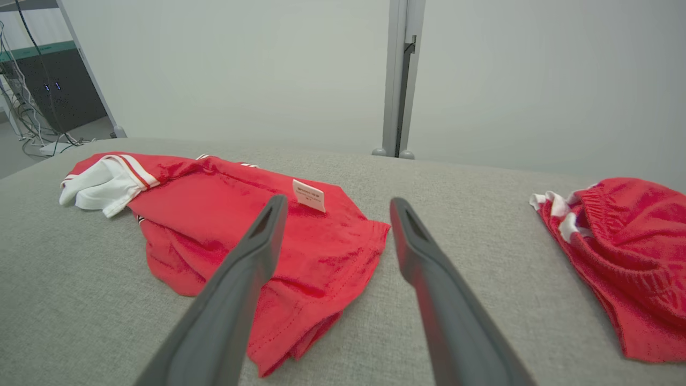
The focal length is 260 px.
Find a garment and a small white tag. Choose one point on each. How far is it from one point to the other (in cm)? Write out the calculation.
Garment: at (615, 225), depth ≈ 20.0 cm
Small white tag: at (311, 196), depth ≈ 19.6 cm
Offset across the image ≈ 24.6 cm
Depth offset = 20.0 − 19.6 = 0.4 cm
Total distance = √(offset across the image² + depth offset²) = √(24.6² + 0.4²) = 24.6 cm
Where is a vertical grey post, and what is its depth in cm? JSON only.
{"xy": [392, 67], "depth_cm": 57.5}
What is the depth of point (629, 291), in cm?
15.7
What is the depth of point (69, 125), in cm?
159.8
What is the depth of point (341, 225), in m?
0.208
